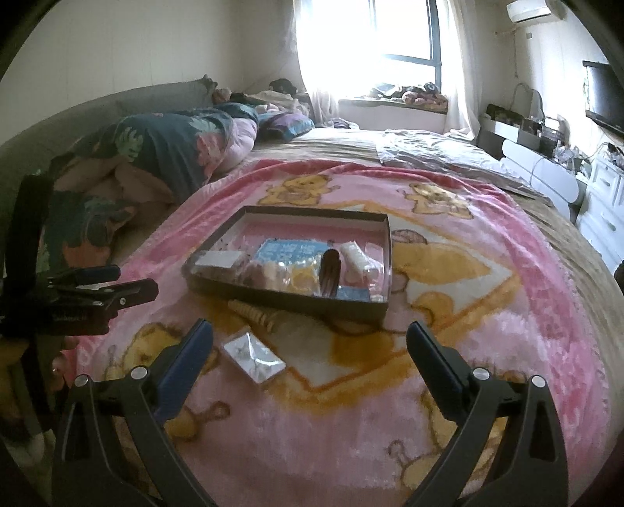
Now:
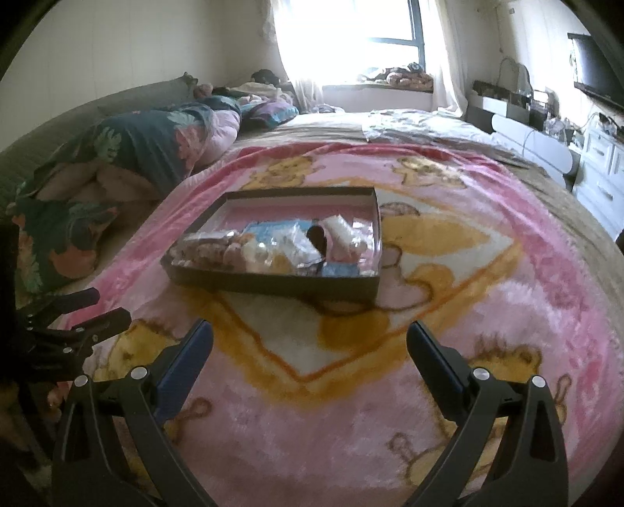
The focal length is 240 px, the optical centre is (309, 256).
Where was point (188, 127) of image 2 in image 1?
[209, 135]
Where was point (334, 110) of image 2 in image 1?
[348, 125]
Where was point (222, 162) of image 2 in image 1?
[239, 172]
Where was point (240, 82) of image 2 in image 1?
[258, 88]
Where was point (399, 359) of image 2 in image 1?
[400, 376]
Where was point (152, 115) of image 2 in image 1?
[174, 119]
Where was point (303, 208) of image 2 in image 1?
[318, 228]
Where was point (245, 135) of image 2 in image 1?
[261, 145]
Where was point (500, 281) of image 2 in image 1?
[496, 311]
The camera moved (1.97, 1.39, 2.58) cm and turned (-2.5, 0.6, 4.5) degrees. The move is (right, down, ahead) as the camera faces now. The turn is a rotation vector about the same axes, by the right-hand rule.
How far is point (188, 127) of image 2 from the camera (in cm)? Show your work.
Match in image 1: (209, 135)
Lens distortion: too large to triangulate
Depth by eye ≈ 57.1 cm
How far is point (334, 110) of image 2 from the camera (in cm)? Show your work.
Match in image 1: (348, 125)
Lens distortion: too large to triangulate
Depth by eye ≈ 220.4 cm
